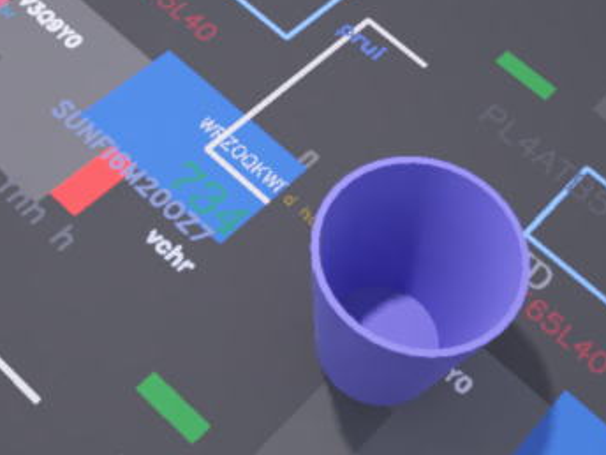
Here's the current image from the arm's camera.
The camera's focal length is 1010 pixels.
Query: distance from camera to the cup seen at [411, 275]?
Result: 498 millimetres
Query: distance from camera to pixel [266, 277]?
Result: 511 millimetres
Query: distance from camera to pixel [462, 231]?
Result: 455 millimetres
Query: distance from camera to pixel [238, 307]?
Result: 502 millimetres
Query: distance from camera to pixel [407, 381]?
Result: 434 millimetres
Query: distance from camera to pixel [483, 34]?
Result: 601 millimetres
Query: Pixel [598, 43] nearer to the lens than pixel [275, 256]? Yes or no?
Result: no
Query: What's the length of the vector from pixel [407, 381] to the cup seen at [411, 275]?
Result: 77 millimetres
